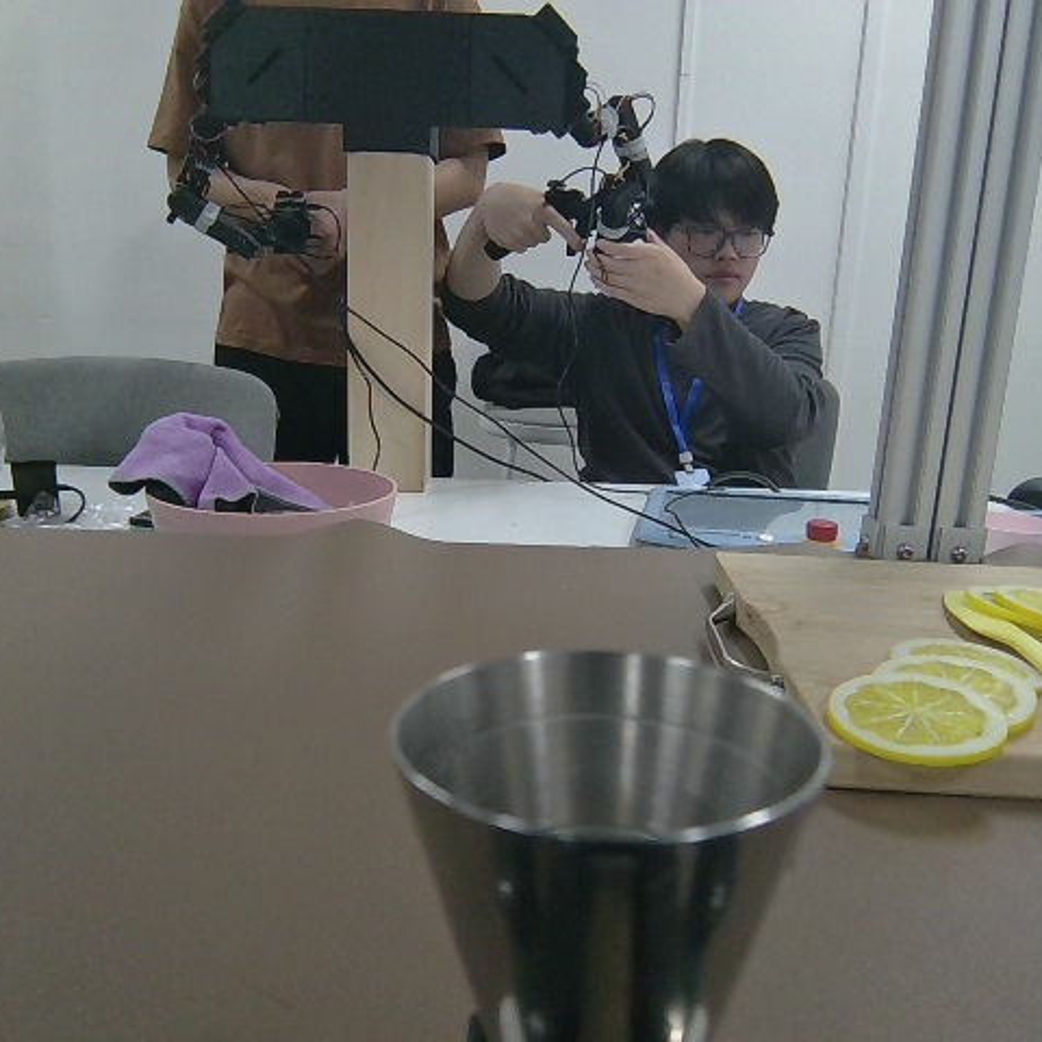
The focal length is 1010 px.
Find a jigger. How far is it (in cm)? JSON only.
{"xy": [608, 802], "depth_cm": 14.7}
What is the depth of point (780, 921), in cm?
28.1
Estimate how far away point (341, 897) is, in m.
0.285
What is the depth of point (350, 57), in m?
1.116
